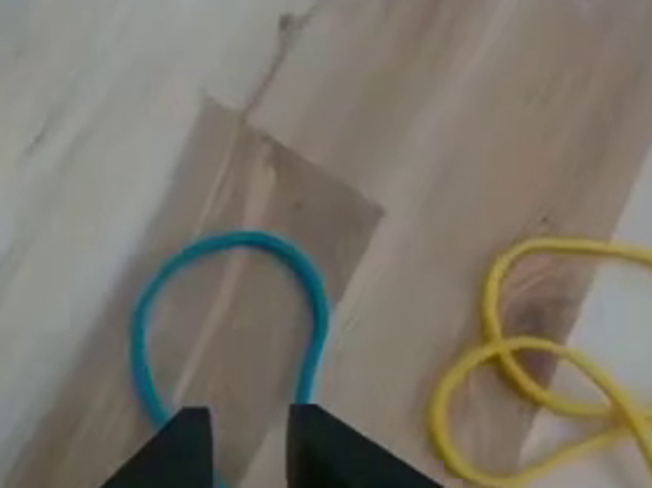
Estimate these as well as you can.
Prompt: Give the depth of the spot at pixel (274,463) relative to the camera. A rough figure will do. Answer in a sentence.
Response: I'd say 129 mm.

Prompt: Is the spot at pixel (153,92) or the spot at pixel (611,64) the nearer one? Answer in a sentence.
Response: Pretty sure it's the spot at pixel (153,92).

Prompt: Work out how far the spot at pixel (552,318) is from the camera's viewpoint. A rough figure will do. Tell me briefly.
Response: Looks like 158 mm.

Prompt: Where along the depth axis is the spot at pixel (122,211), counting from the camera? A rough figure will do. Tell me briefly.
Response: Roughly 132 mm from the viewpoint.

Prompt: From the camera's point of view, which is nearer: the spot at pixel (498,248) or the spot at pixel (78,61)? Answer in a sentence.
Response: The spot at pixel (78,61) is nearer the lens.

